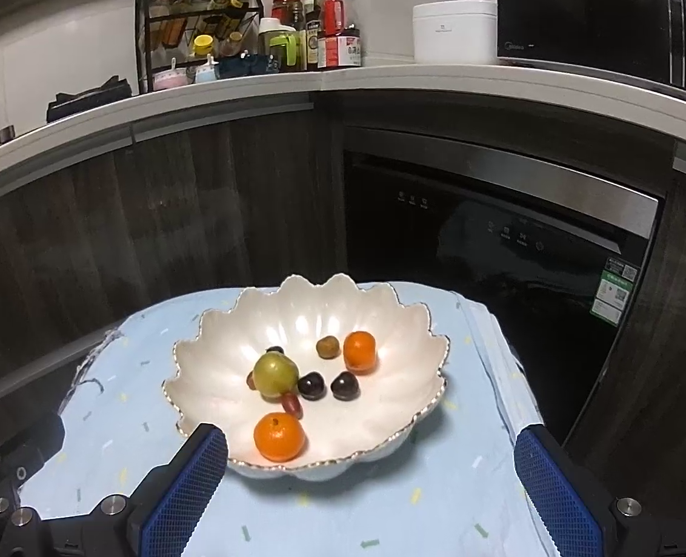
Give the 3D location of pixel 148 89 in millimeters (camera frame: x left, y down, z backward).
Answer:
(487, -483, -759)

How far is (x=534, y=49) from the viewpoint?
0.502m

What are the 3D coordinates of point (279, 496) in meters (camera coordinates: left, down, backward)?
(0.059, 0.187, -0.281)

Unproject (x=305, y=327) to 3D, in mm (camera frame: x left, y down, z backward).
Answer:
(47, 61, -464)

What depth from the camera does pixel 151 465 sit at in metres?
0.308

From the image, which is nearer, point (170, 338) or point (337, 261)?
point (170, 338)

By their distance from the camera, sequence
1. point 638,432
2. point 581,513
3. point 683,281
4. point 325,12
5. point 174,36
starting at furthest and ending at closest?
1. point 174,36
2. point 325,12
3. point 638,432
4. point 683,281
5. point 581,513

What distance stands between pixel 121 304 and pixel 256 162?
0.370 meters

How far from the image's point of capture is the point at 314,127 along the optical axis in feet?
2.397

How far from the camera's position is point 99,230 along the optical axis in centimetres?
54.6

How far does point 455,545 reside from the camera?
0.225 m

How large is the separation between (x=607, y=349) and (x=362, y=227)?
523 millimetres

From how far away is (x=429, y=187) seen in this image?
1.917 feet

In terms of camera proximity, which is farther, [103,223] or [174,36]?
[174,36]

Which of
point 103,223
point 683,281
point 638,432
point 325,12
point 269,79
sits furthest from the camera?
point 325,12

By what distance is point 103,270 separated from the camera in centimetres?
57.4

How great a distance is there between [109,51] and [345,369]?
112.6cm

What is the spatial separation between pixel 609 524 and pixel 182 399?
0.355 m

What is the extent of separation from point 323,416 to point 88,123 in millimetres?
555

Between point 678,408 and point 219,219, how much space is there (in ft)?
2.659

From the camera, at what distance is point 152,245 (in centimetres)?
62.2

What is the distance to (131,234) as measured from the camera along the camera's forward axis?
58.8 cm

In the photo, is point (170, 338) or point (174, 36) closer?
point (170, 338)
